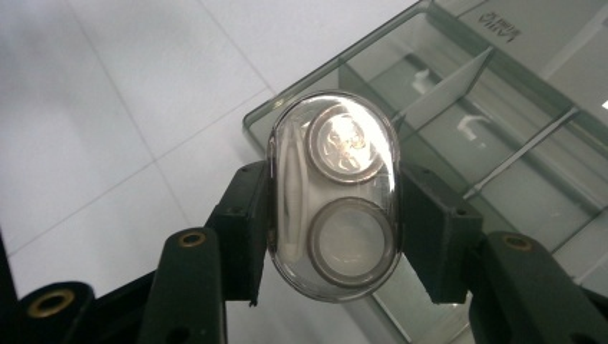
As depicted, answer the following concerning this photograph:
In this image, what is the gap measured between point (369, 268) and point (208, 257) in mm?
38

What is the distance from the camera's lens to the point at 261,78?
0.22 metres

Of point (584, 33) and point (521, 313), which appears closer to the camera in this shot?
point (521, 313)

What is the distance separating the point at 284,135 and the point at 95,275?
0.568 feet

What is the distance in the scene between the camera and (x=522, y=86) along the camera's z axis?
161mm

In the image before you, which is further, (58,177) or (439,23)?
(58,177)

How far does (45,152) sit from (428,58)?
10.87 inches

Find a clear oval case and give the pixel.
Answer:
(333,197)

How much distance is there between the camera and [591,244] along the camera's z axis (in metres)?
0.16

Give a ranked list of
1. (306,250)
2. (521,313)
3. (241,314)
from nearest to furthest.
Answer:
(521,313) → (306,250) → (241,314)

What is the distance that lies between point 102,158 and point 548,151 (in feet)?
0.92

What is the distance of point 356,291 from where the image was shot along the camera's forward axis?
0.07 meters

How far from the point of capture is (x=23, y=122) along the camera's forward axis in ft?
0.77

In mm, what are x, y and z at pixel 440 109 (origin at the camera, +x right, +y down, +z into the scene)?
(84, -38, 190)

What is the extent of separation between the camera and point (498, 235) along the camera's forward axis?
67 millimetres

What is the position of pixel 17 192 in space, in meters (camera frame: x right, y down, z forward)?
(-0.195, 0.015, 0.212)

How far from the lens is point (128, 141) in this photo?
0.22m

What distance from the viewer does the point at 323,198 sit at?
7.8cm
